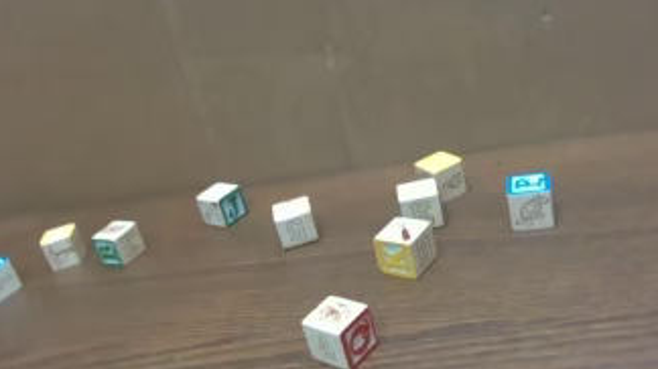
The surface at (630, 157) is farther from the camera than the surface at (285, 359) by 12.7cm.
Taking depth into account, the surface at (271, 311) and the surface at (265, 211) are 16.7cm apart.
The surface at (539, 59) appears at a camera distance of 56.5cm.
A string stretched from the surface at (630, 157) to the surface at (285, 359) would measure 32.7cm.
